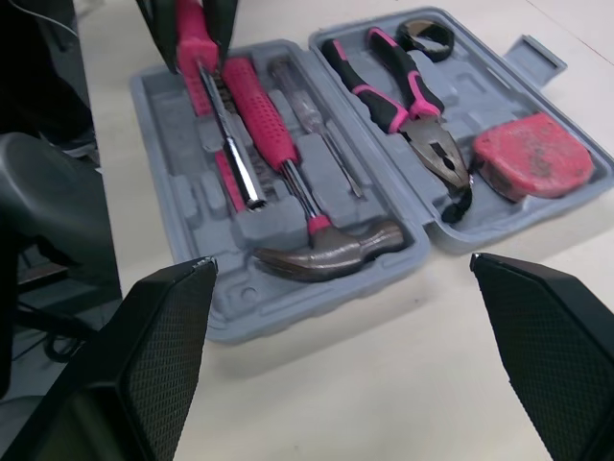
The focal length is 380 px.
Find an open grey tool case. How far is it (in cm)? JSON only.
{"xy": [289, 306], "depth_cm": 17.2}
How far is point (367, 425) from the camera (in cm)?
15.8
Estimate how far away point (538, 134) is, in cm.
22.8
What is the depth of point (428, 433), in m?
0.16
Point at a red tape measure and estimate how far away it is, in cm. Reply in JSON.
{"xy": [533, 154], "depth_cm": 21.9}
